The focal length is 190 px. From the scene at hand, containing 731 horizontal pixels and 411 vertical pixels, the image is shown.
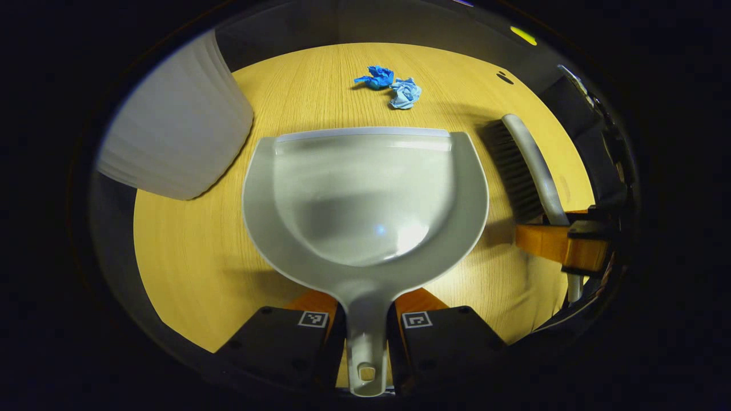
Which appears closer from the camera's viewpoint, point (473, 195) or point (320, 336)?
point (320, 336)

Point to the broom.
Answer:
(527, 165)

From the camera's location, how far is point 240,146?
0.169 meters

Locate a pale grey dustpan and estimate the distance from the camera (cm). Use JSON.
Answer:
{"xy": [365, 194], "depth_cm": 15.7}

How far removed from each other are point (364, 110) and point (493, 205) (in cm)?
19.5

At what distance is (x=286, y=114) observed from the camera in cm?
19.1

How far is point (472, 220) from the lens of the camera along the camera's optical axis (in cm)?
12.7

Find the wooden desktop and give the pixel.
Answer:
(188, 252)

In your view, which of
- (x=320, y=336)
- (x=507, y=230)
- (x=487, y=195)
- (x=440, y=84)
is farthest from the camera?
(x=440, y=84)

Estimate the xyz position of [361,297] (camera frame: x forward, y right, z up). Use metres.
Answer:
(0.105, -0.002, -0.064)

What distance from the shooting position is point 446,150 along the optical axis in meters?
0.159

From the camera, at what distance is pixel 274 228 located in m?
0.135

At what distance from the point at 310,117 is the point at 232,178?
126 mm

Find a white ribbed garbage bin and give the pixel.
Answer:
(176, 120)

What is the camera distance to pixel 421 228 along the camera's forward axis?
15.0 centimetres

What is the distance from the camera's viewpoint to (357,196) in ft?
0.512

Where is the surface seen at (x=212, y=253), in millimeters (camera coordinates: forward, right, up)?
(152, -177, -59)

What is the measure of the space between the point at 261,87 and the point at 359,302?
36.8 centimetres

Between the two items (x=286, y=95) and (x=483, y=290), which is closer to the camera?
(x=483, y=290)

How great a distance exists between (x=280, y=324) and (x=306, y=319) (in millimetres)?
13

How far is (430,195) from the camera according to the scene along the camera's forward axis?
0.155 metres
